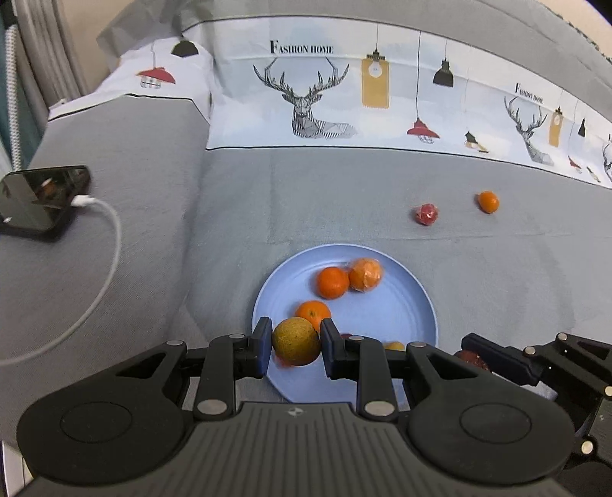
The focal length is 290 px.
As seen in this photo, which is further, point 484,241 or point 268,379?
point 484,241

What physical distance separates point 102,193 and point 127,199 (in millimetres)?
26

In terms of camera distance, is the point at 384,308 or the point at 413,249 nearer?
the point at 384,308

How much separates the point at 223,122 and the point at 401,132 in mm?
356

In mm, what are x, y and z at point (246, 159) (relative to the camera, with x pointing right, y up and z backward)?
(-86, 161, -452)

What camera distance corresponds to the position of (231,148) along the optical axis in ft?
1.525

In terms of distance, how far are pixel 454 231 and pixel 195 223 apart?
0.382m

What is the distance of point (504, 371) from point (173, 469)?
17.1cm

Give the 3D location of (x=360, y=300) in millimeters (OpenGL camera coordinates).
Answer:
(71, -52, -317)

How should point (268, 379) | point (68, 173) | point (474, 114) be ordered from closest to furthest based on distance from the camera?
point (68, 173) < point (268, 379) < point (474, 114)

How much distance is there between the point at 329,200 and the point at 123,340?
0.325 metres

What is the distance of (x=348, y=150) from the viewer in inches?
18.90

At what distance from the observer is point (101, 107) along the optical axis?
27.2cm

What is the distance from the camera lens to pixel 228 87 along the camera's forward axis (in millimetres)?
491

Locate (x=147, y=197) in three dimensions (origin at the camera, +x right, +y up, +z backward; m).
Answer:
(-0.145, 0.055, -0.242)

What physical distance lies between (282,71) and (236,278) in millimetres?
425

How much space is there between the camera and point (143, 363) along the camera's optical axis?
0.078m

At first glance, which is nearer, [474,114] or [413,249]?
[413,249]

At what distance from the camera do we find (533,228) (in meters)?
0.396

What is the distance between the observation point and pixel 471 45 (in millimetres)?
421

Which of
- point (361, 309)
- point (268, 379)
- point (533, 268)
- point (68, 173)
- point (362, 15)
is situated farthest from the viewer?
point (362, 15)

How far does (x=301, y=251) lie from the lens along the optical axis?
1.176ft

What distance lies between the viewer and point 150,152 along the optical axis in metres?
0.269
